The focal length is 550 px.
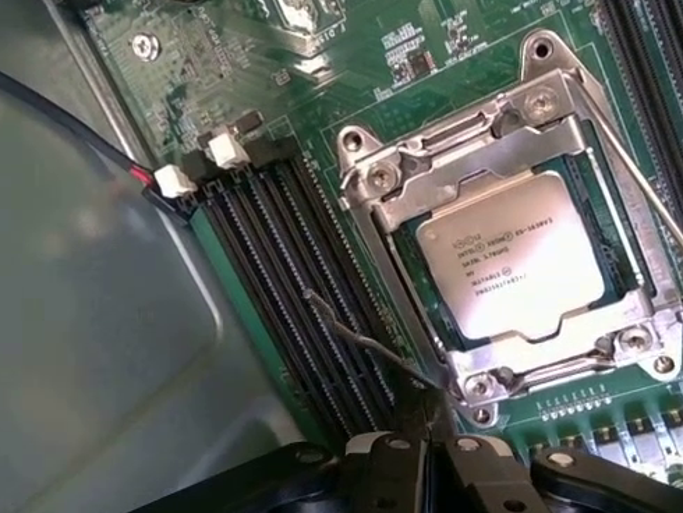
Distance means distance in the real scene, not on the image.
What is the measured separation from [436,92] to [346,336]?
8.0cm

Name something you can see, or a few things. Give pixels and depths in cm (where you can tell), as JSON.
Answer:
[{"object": "thin wire socket lever", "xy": [368, 342]}, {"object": "grey case wall", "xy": [60, 311], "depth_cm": 13.5}, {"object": "cpu", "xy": [517, 261], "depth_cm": 14.8}, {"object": "metal load plate", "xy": [568, 128], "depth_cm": 13.4}]

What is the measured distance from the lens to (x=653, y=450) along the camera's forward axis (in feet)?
0.516

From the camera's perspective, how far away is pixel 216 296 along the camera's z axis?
186 millimetres

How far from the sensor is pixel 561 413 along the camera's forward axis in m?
0.165

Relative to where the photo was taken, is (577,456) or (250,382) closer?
(577,456)

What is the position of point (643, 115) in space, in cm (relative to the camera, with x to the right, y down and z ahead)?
(7.6, -3.6, 13.3)

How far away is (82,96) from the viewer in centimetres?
16.9

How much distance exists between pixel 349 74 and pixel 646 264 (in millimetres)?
97

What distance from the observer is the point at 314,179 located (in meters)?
0.168

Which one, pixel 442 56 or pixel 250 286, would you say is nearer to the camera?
pixel 442 56

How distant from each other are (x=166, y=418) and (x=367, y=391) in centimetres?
6.4

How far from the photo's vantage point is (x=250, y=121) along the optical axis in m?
0.166

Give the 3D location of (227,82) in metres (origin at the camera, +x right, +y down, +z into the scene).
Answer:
(-0.034, -0.052, 0.167)

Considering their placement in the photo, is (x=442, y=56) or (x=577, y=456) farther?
(x=442, y=56)

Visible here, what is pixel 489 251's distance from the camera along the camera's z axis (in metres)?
0.150

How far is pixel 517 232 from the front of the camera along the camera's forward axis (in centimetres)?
14.6

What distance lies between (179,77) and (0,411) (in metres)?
0.105
